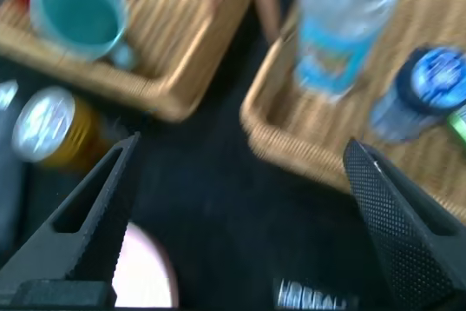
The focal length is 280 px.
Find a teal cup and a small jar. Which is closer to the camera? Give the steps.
Teal cup: at (82, 24), depth ~ 27.9 cm
Small jar: at (436, 83), depth ~ 19.5 cm
Comparison: 19.5 < 27.9
Answer: small jar
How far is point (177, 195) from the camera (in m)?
0.31
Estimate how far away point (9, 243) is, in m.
0.32
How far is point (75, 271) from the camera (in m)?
0.07
